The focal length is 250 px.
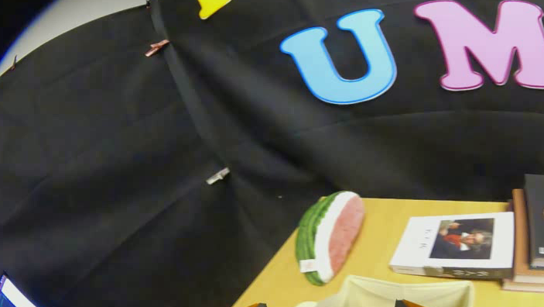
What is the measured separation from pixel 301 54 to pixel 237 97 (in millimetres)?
332

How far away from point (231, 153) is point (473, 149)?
0.96m

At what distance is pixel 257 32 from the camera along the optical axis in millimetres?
803

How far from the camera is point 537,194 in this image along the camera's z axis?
12.07 inches

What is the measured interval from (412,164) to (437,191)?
0.452 ft

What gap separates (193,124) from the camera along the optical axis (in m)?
1.15

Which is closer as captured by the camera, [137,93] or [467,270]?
[467,270]

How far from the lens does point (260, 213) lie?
121.7 centimetres

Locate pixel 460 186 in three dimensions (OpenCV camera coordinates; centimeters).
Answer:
(58.0, 9.2, 63.0)

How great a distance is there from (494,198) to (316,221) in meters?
0.59

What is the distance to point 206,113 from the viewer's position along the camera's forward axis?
1.14 meters

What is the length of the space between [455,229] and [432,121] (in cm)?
35.9

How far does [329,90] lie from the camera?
2.529 feet

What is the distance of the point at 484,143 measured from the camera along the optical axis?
53.3 centimetres

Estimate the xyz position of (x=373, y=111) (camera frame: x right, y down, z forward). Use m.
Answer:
(0.294, -0.156, 0.717)

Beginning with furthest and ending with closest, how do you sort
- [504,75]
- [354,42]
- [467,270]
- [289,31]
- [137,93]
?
[137,93]
[289,31]
[354,42]
[504,75]
[467,270]

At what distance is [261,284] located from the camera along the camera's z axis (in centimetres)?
64.7

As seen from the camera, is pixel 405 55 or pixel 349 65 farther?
pixel 349 65

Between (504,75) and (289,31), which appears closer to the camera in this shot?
(504,75)

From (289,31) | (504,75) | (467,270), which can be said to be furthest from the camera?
(289,31)

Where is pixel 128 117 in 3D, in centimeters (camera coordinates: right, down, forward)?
(-60.9, -20.5, 94.4)

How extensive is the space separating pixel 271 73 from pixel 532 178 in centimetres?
86.4

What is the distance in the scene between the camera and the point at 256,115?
0.98m
